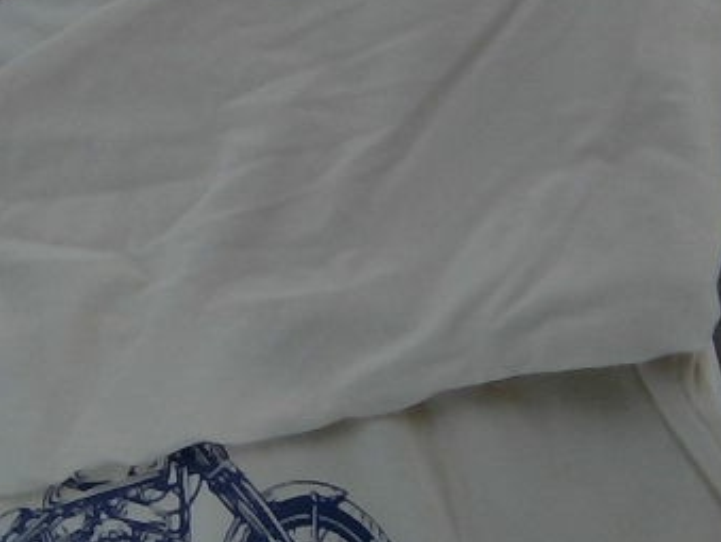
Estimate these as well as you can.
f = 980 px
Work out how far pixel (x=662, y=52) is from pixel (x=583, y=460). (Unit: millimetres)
I get 101 mm.
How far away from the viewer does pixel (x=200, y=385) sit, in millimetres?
Approximately 269 mm.
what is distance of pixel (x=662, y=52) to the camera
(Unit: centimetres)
Close to 24.0 cm.
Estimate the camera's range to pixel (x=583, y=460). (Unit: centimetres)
It's 25.6 cm away.
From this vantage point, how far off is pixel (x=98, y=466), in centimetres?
Looks like 27.9 cm.
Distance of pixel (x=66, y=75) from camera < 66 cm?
yep
